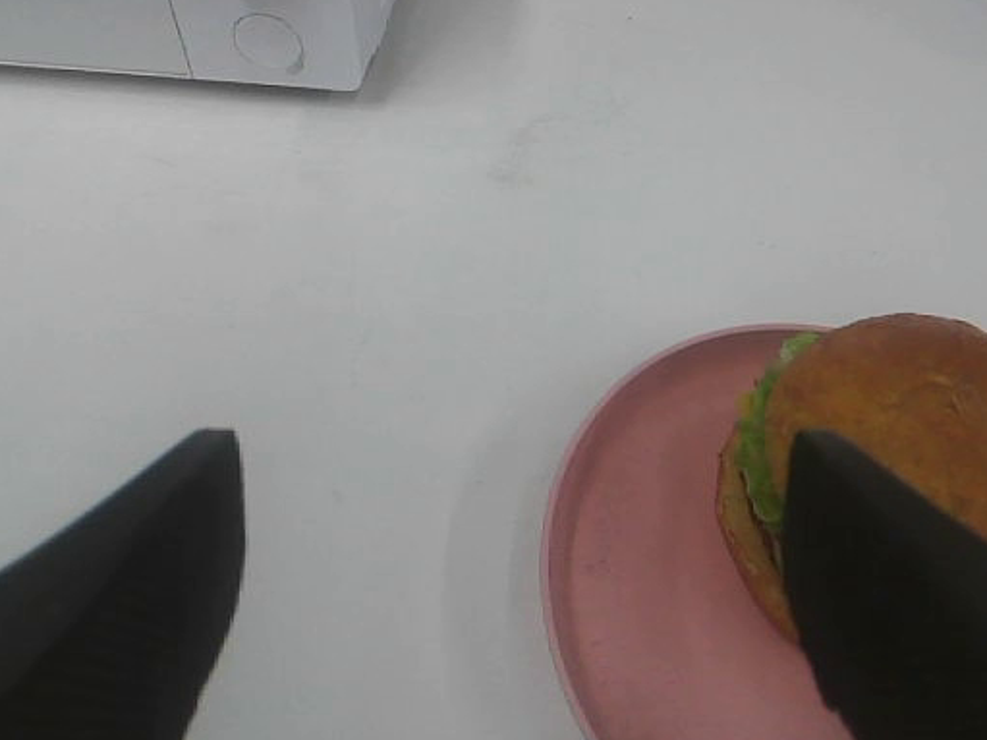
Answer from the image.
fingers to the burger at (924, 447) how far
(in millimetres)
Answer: 164 mm
